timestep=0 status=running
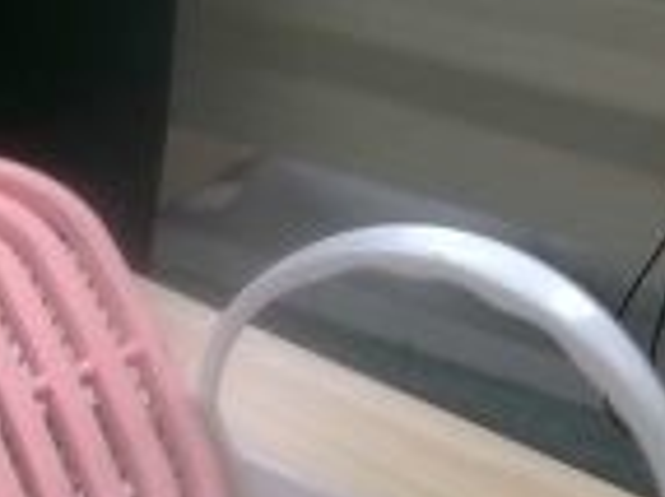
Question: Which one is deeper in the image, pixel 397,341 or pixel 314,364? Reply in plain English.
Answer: Given pixel 314,364 and pixel 397,341, the farther one from the lens is pixel 397,341.

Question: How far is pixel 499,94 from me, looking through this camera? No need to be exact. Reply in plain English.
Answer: The camera sees pixel 499,94 at a depth of 1.4 m.

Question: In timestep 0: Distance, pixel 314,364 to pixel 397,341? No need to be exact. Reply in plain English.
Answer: Taking depth into account, pixel 314,364 and pixel 397,341 are 1.1 m apart.

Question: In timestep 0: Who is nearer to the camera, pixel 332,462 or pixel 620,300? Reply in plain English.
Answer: Of the two, pixel 332,462 and pixel 620,300, the one nearest the camera is pixel 332,462.

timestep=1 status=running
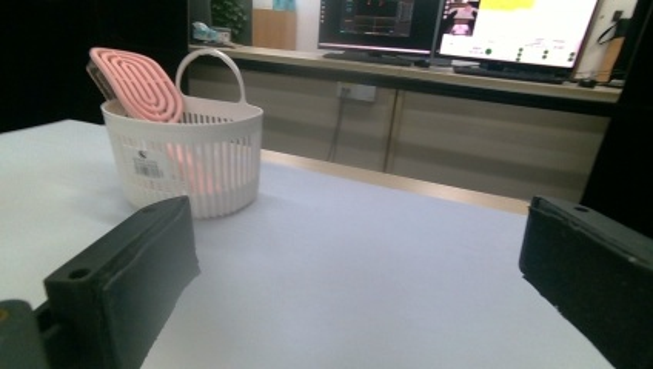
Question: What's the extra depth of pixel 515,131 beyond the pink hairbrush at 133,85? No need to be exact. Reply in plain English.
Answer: With the pink hairbrush at 133,85 set to zero depth, pixel 515,131 sits at 1.0 m.

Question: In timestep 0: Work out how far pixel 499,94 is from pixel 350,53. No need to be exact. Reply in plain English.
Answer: From pixel 499,94 to pixel 350,53 it is 0.2 m.

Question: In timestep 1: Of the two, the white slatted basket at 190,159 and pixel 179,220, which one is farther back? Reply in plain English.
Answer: Seen from the camera, of the white slatted basket at 190,159 and pixel 179,220 the further one is the white slatted basket at 190,159.

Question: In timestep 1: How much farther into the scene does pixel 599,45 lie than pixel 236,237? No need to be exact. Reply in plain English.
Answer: The difference in camera distance, pixel 599,45 minus pixel 236,237, is 1.1 m.

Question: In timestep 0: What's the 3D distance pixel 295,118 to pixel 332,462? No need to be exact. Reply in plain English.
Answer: distance from pixel 295,118 to pixel 332,462 is roughly 1.3 m

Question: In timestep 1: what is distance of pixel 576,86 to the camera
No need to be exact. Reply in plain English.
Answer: From where the picture was taken, pixel 576,86 is about 1.1 m away.

